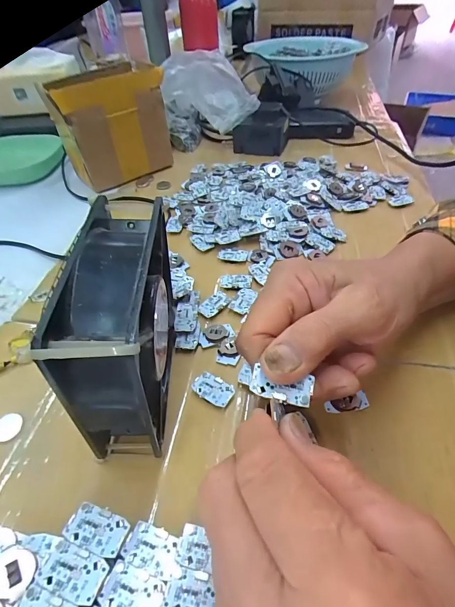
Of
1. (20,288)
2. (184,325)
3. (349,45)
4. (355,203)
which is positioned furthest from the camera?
(349,45)

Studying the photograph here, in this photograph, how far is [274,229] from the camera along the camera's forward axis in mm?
363

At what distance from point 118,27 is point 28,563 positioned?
0.703 meters

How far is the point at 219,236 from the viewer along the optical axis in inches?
13.71

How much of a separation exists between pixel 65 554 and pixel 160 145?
0.459m

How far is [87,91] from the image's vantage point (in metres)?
0.396

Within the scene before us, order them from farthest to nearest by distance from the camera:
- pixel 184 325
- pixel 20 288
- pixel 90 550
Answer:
pixel 20 288
pixel 184 325
pixel 90 550

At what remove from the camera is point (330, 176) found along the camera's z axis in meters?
0.444

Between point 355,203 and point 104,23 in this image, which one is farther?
point 104,23

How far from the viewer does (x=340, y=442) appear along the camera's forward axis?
209 mm

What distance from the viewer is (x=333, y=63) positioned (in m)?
0.597

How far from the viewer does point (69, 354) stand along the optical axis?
0.412ft

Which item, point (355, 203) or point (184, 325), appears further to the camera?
point (355, 203)

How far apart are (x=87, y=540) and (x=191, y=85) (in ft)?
1.855

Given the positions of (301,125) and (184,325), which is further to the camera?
(301,125)

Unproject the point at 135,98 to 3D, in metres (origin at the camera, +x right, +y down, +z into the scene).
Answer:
(-0.115, -0.257, 0.418)

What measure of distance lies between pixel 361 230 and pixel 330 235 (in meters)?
0.055

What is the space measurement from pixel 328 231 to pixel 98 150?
303 mm

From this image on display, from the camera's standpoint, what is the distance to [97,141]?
0.414m

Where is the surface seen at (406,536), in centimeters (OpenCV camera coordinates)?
(5.7, 7.4, 10.6)

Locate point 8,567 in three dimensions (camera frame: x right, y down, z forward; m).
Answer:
(-0.100, 0.120, 0.152)

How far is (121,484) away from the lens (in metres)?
0.206

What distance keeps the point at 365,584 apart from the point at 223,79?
1.919ft
